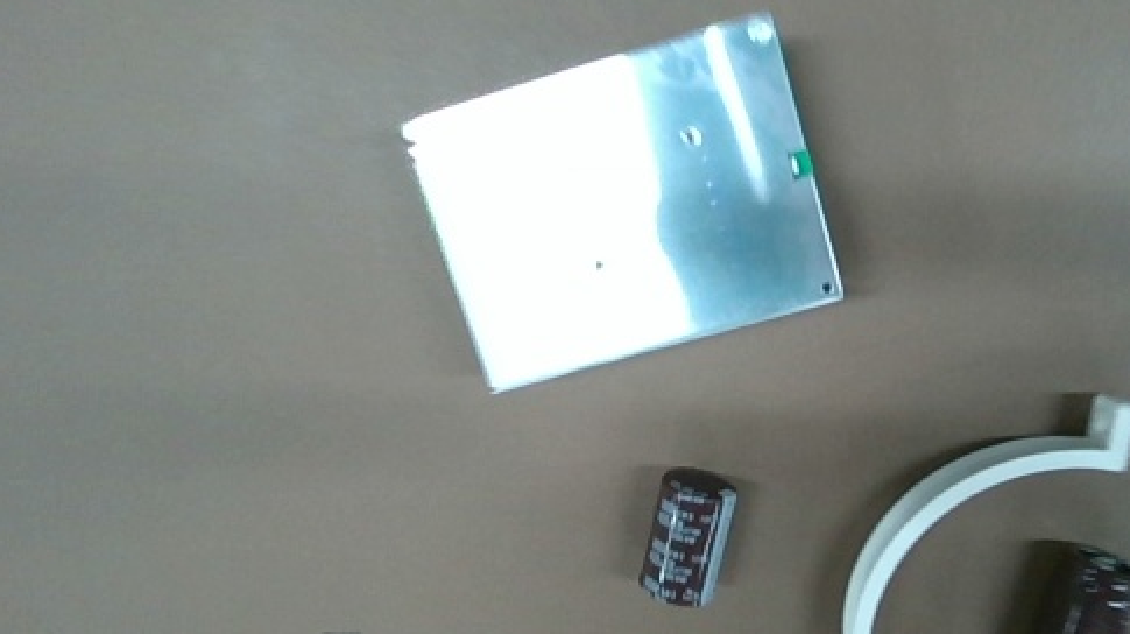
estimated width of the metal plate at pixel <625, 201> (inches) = 5.1
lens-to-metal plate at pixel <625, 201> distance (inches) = 12.2
